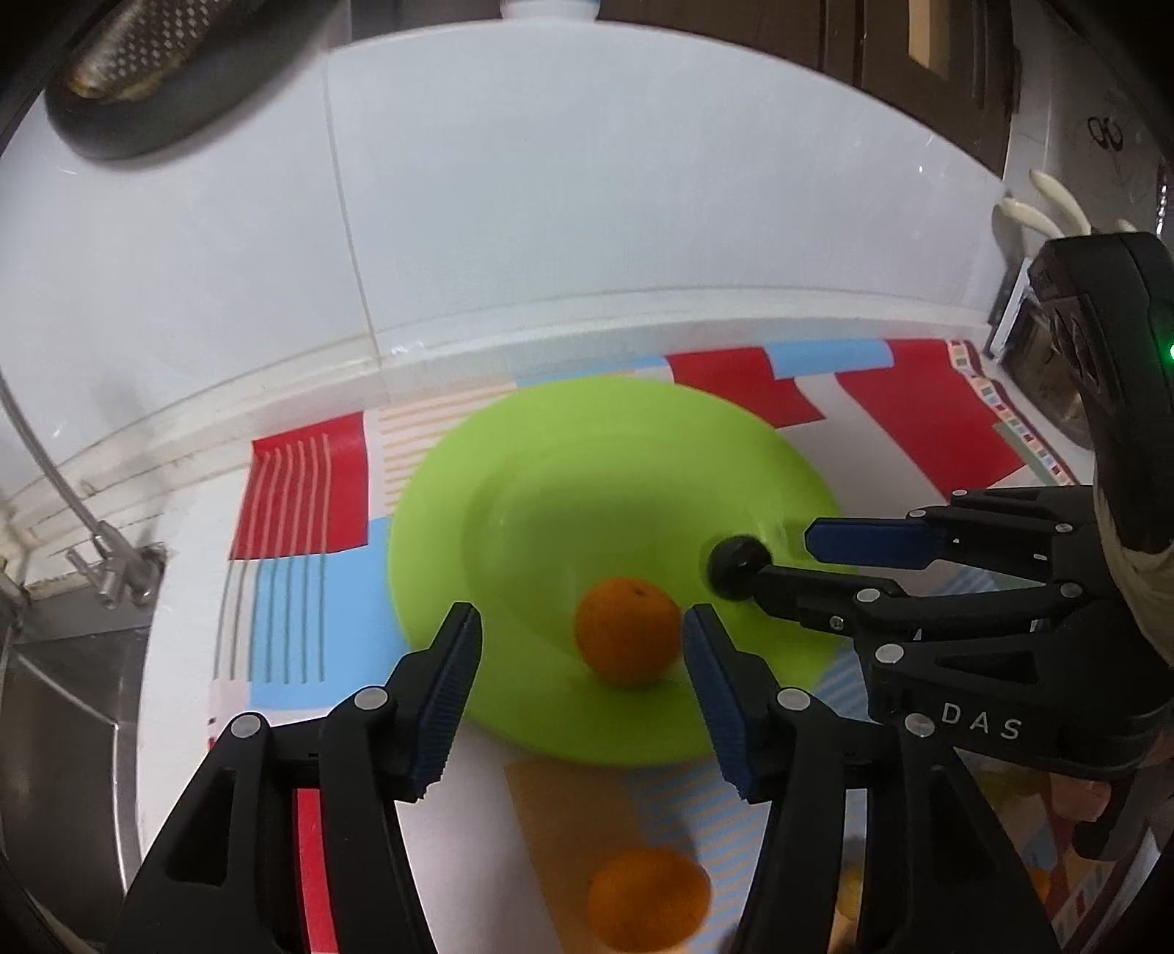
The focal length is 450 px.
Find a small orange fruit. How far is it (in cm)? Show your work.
Pixel: (625, 621)
Endpoints: (627, 577), (627, 687)
Span in the image = 687 − 577 = 110 px
Real span ≈ 4.0 cm
Distance = focal length × real span / span in the image = 450 × 4.0 / 110 = 16.4 cm
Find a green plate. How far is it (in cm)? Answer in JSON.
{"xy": [569, 485], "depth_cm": 23.5}
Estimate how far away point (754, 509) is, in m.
0.22
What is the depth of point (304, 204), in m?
0.17
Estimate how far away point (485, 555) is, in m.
0.20
